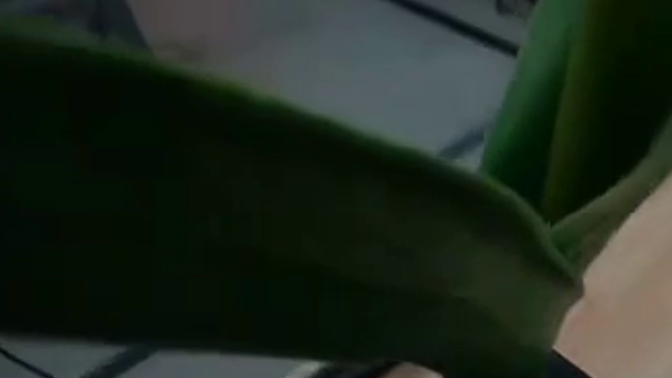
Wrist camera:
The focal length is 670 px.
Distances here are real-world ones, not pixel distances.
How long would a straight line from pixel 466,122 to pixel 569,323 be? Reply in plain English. Taking depth into account, pixel 466,122 and pixel 569,323 are 1.66 m apart.
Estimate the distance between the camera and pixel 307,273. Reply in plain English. The estimated depth of pixel 307,273 from the camera is 0.06 m.
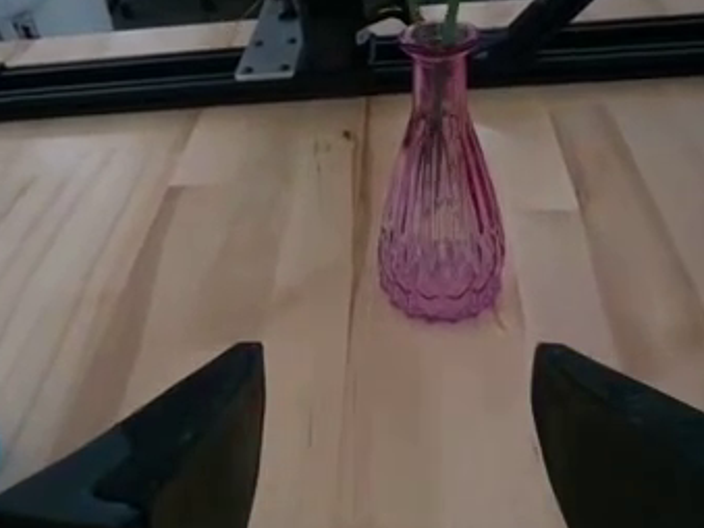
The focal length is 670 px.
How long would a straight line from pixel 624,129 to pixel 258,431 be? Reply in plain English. Taking depth into account, pixel 624,129 and pixel 258,431 are 0.44 m apart.
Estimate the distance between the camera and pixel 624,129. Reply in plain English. The estimated depth of pixel 624,129 from the camera is 0.47 m.
